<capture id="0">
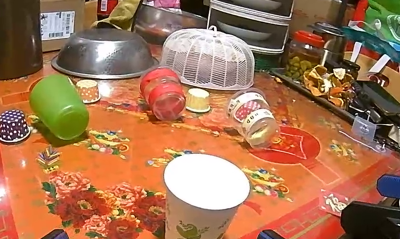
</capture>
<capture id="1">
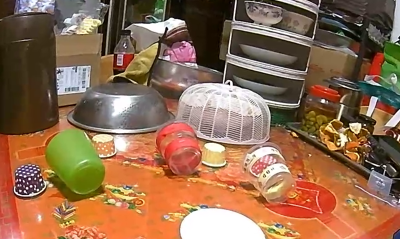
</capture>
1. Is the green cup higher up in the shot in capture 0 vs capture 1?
yes
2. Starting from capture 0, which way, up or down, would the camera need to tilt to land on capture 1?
up
